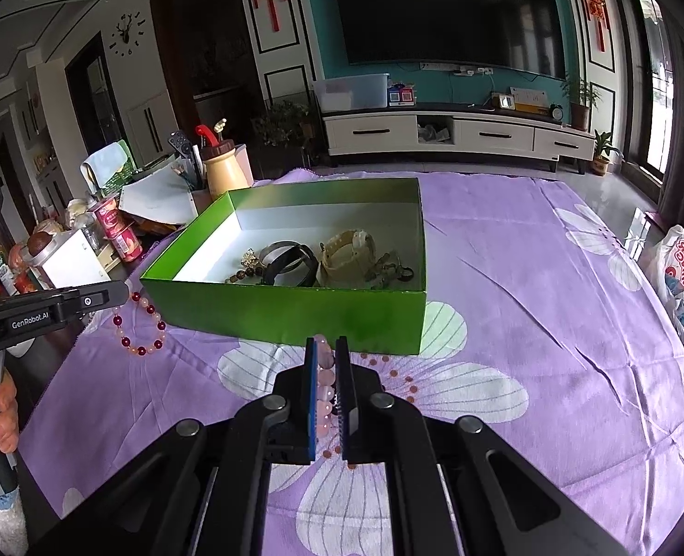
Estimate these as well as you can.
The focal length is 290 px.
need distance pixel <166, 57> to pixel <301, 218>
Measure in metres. 2.701 metres
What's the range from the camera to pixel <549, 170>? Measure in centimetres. 157.1 centimetres
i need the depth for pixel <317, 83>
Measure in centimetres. 150.0 centimetres
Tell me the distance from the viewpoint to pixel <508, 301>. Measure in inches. 10.1 inches
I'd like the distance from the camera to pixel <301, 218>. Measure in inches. 15.7 inches
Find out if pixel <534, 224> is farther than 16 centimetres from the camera Yes
